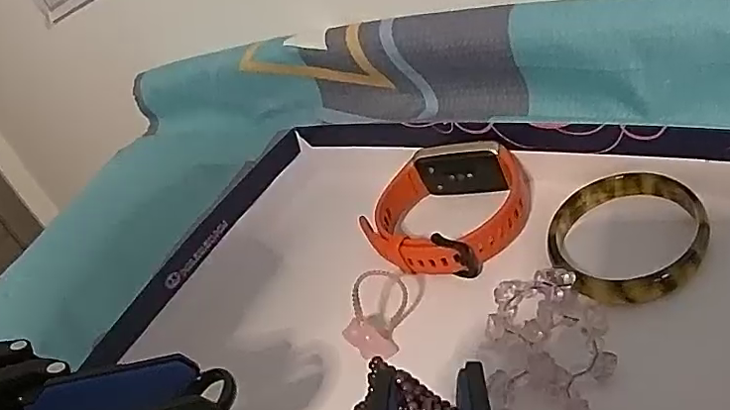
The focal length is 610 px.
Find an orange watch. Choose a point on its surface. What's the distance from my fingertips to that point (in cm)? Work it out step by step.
Where the fingertips would meet: pixel (427, 404), depth ≈ 12.9 cm
Orange watch: pixel (466, 166), depth ≈ 26.6 cm
Ahead = object depth - fingertip depth = 26.6 - 12.9 = 13.7 cm
Right of the fingertips ≈ 1.8 cm
Down from the fingertips ≈ -6.8 cm
Total distance = sqrt(ahead^2 + right^2 + down^2) = sqrt(13.7^2 + 1.8^2 + (-6.8)^2) = 15.4 cm
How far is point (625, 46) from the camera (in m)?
0.278
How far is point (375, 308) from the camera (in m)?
0.247
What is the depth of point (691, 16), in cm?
25.4
